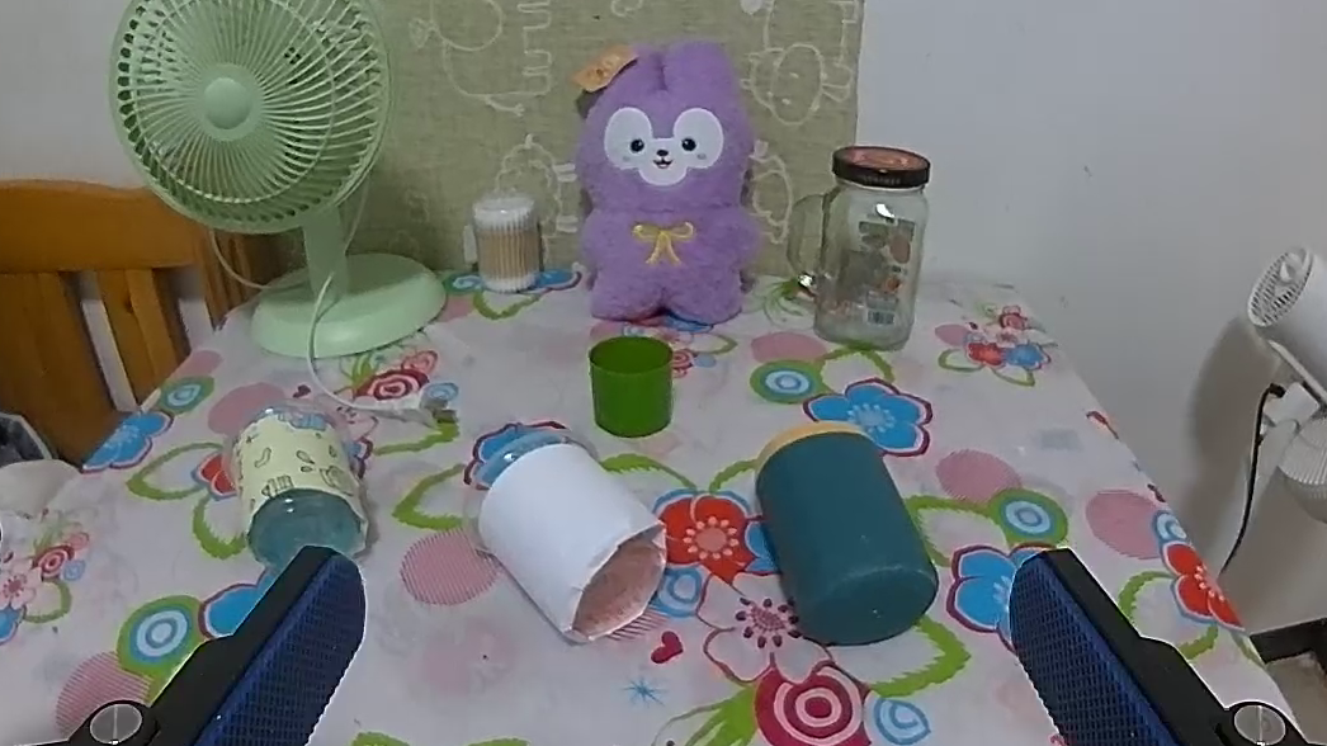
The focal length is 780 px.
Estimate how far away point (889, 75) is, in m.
0.632
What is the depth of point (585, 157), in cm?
60.8
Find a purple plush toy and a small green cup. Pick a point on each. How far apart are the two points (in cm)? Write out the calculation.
Purple plush toy: pixel (666, 137), depth ≈ 58.5 cm
Small green cup: pixel (631, 366), depth ≈ 50.0 cm
Offset across the image ≈ 17.2 cm
Depth offset = 58.5 − 50.0 = 8.5 cm
Distance = √(offset across the image² + depth offset²) = √(17.2² + 8.5²) = 19.2 cm
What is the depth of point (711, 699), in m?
0.305
